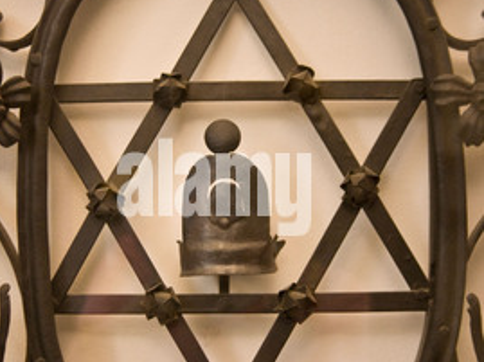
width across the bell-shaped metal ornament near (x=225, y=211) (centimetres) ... 7.1
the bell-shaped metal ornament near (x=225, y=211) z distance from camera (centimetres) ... 121.6
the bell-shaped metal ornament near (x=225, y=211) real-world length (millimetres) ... 127
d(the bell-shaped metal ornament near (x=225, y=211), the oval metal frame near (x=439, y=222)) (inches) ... 7.1
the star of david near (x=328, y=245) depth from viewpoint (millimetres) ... 1248
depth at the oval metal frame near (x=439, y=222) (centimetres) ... 123.7
